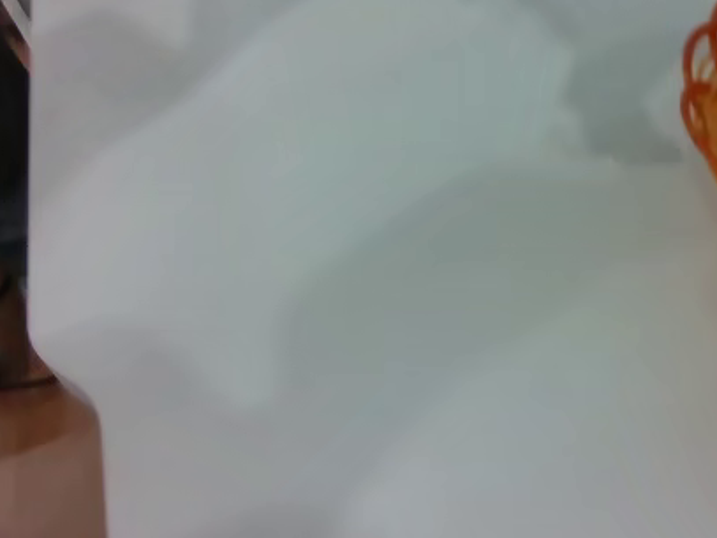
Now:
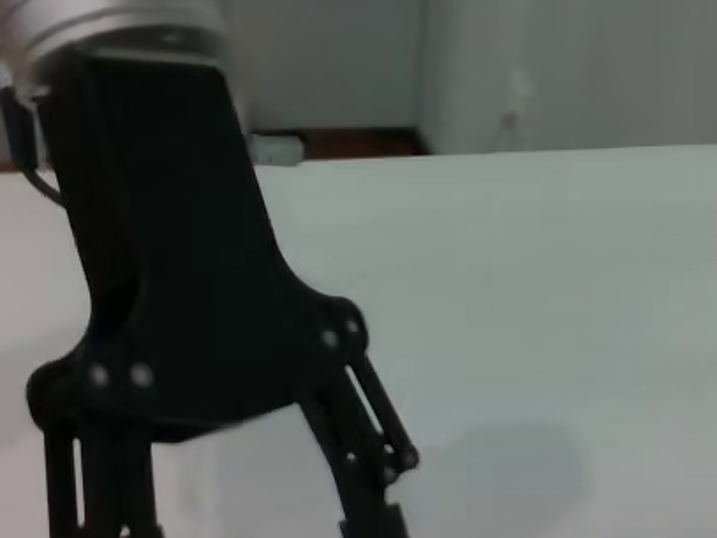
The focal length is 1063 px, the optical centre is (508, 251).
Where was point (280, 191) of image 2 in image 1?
out of view
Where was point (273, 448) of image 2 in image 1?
out of view
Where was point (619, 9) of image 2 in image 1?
out of view
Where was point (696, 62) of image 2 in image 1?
out of view
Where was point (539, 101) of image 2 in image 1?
out of view
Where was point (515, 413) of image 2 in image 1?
out of view
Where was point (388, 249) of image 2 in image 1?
out of view
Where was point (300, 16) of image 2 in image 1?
out of view
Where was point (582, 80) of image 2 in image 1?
out of view
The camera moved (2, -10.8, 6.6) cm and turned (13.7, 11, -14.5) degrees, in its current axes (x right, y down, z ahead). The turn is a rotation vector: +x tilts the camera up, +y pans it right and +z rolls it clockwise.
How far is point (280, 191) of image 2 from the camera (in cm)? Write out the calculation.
Same point in image 1: out of view, so can't triangulate
Estimated depth: about 63.3 cm
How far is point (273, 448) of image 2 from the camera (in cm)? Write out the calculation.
Same point in image 1: out of view, so can't triangulate
Estimated depth: about 45.3 cm
